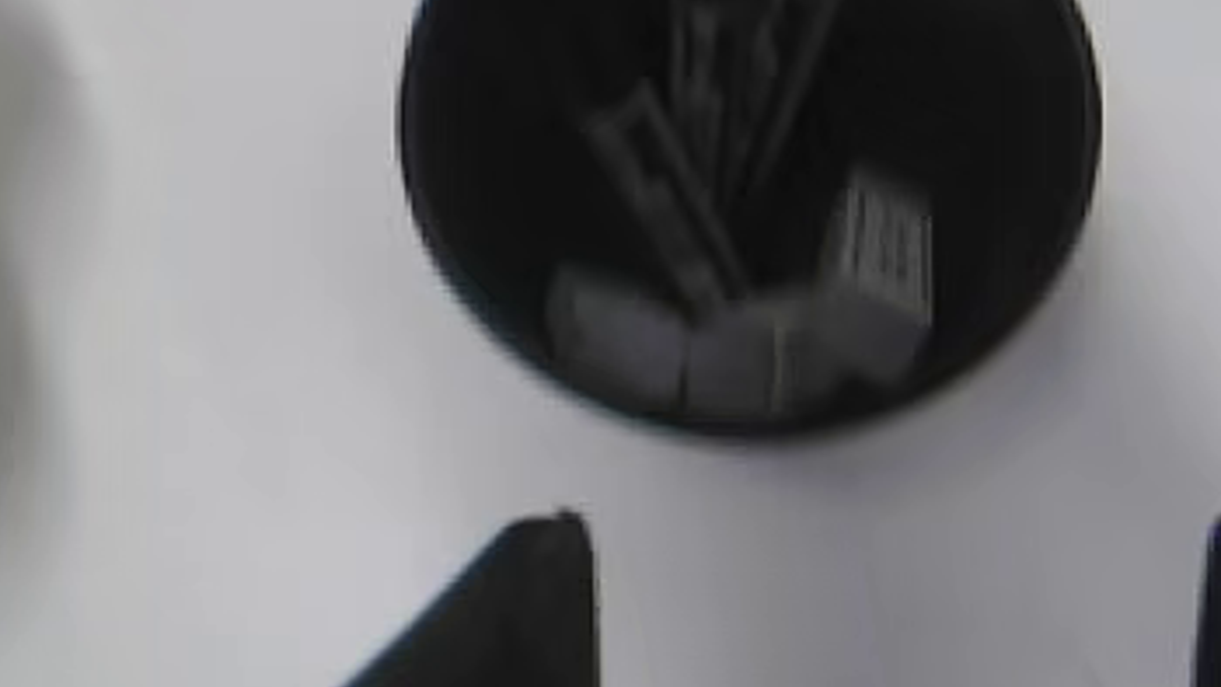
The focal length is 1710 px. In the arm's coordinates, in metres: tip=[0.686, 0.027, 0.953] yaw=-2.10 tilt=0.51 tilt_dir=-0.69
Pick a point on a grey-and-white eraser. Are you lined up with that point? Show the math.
Grey-and-white eraser: pixel (870, 298)
Going straight down, the gripper lands at: (783, 509)
Offset right in the picture: about 0.006 m
Offset up in the picture: about 0.030 m
Picture right, in the arm's axes = (cos(yaw), sin(yaw)) = (cos(-2.10), sin(-2.10)) = (-0.505, -0.863)
Picture up, in the arm's axes = (-sin(yaw), cos(yaw)) = (0.863, -0.505)
Move = offset right * picture right + offset up * picture up = 0.006 * (-0.505, -0.863) + 0.030 * (0.863, -0.505) = (0.023, -0.020) m
New position = tip + move = (0.686, 0.027) + (0.023, -0.020) = (0.709, 0.007) m
Distance to move = sqrt(0.023^2 + (-0.020)^2) = 0.030 m
Lined up (within 0.02 m)? 0.030 >= 0.02, so no
